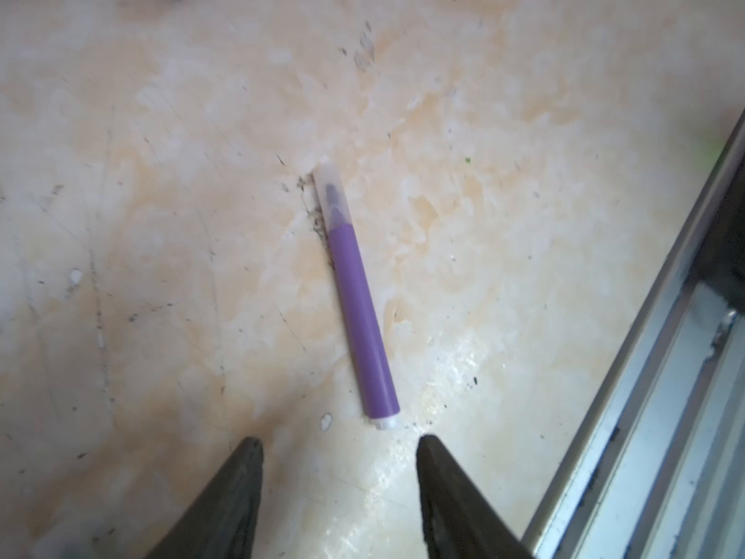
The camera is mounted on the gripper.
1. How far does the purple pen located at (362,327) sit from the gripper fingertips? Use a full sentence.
The Euclidean distance from the gripper fingertips to the purple pen located at (362,327) is 6.8cm.
